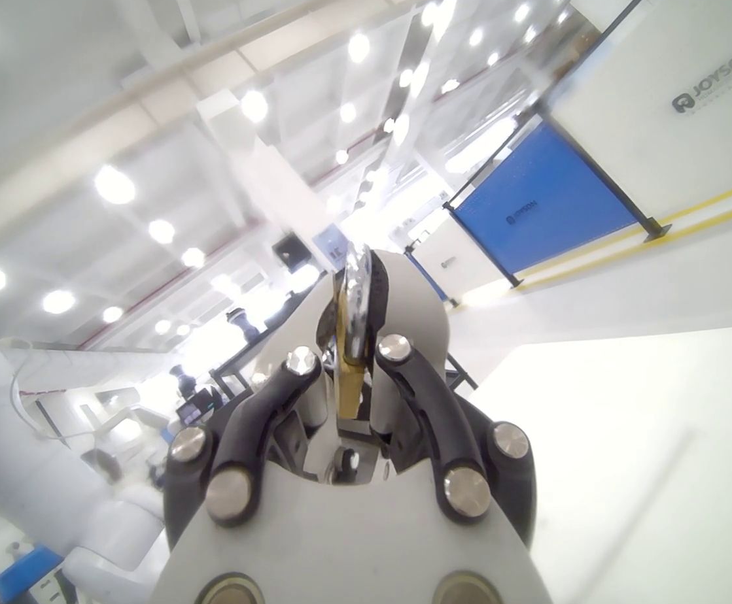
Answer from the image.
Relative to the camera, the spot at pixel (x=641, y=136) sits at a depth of 169.0 centimeters.
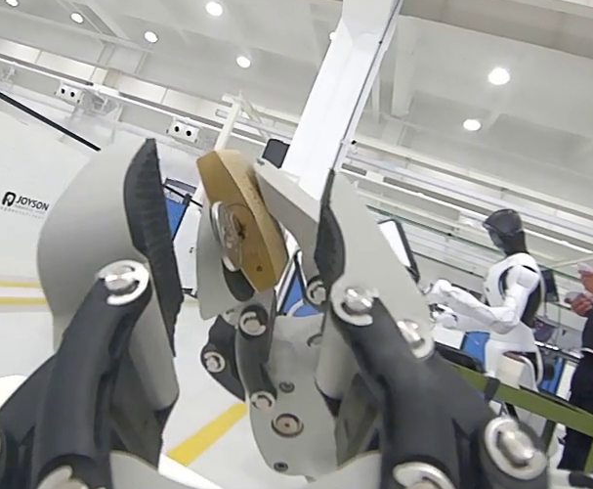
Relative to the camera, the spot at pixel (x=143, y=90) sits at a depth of 651.4 centimeters.
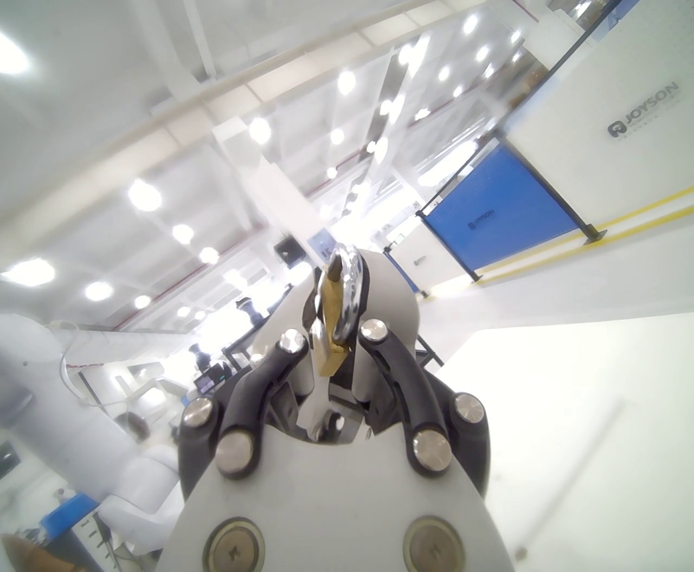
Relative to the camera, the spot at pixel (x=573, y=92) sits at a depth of 146.2 centimeters.
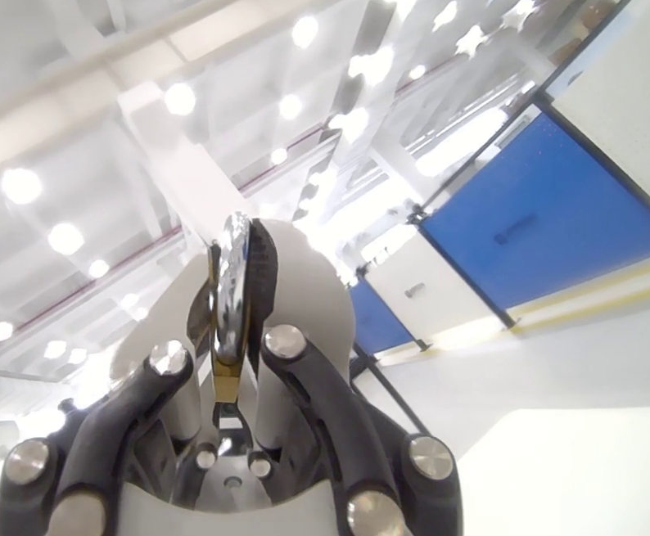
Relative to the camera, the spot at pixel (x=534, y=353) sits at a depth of 267.4 centimeters.
